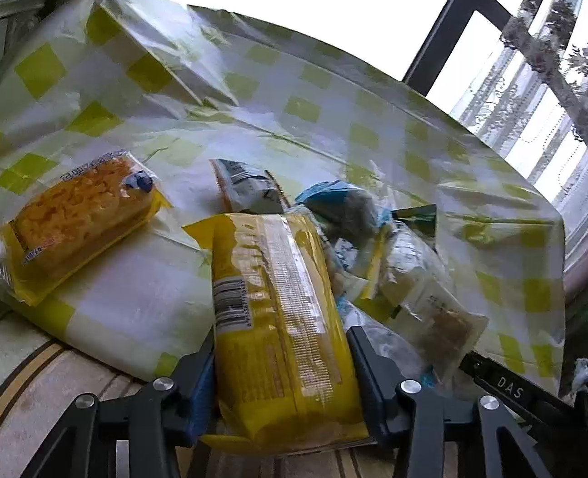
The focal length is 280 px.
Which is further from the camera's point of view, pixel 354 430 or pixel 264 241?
pixel 264 241

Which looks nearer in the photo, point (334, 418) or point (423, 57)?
point (334, 418)

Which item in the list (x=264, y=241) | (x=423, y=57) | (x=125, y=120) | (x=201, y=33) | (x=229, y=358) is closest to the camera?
(x=229, y=358)

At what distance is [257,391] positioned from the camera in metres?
0.075

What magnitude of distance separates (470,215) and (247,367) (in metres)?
0.466

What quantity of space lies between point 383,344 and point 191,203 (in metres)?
0.175

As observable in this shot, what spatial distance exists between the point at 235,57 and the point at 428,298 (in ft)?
1.592

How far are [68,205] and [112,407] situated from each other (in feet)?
0.402

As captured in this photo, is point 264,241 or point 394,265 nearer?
point 264,241

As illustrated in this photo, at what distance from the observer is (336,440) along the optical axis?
0.077 meters

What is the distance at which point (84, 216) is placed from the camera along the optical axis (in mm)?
127

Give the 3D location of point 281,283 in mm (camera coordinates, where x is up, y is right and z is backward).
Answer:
(-16, -5, -101)

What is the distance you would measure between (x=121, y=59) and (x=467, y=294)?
525 millimetres

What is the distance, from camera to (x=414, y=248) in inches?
8.51

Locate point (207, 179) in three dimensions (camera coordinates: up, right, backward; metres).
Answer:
(0.055, -0.078, -0.245)

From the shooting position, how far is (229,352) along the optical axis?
8.4cm

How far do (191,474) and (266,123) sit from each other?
1.313 ft

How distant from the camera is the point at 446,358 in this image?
0.580 ft

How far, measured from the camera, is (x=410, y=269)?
0.651 ft

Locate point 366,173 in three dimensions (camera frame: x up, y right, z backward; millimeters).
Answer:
(97, 106, -394)

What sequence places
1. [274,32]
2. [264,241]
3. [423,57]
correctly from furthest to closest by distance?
[423,57], [274,32], [264,241]

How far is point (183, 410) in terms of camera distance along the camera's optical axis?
0.064m

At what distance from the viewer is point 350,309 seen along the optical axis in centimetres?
17.5
